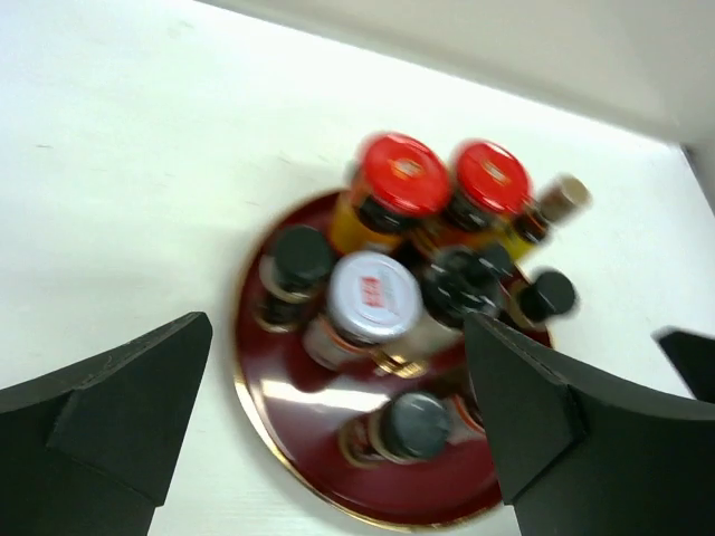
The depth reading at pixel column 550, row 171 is 58.0 centimeters.
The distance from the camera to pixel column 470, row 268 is 28.3 centimeters.
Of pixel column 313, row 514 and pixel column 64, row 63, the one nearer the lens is pixel column 313, row 514.
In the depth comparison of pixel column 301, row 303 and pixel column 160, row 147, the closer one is pixel column 301, row 303.
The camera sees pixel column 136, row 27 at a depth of 46.1 centimeters.
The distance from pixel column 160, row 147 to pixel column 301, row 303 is 22.2 centimeters.
